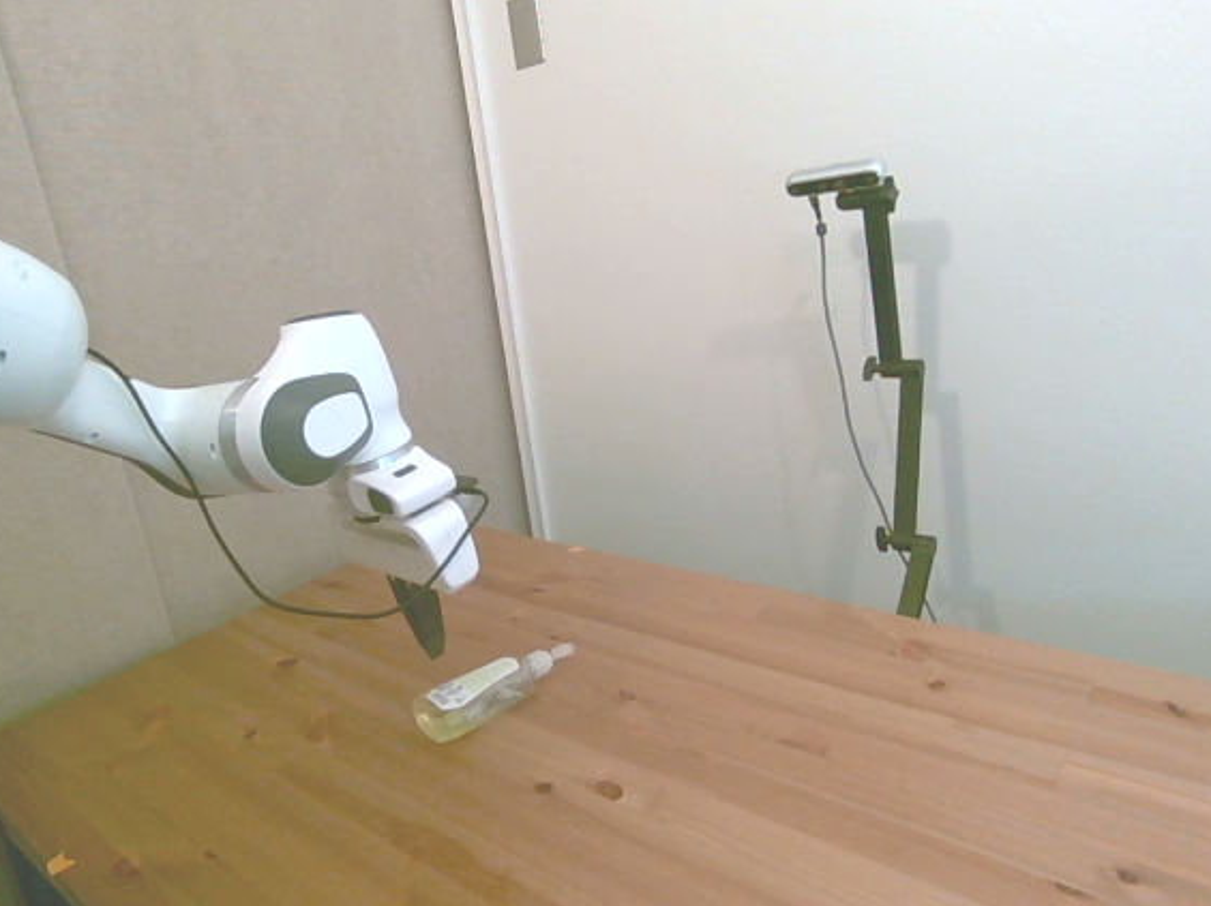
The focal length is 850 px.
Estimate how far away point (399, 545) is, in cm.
77.2
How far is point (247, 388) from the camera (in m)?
0.67
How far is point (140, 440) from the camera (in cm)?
67.0
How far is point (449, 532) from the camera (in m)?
0.73
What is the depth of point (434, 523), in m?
0.73
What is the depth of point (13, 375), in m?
0.48
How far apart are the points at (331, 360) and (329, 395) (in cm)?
4.5
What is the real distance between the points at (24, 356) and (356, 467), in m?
0.30
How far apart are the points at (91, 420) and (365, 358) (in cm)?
21.2
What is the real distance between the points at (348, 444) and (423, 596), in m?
0.20
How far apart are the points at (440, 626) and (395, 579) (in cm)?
6.4
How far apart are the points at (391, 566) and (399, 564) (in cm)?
1.9
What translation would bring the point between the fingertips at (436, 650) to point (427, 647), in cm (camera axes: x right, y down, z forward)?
-0.6, -0.6, -1.3
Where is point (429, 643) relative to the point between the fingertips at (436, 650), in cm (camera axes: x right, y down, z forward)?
-0.4, -1.1, -1.7
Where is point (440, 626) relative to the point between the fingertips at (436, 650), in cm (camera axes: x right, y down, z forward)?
0.6, -2.6, -1.2
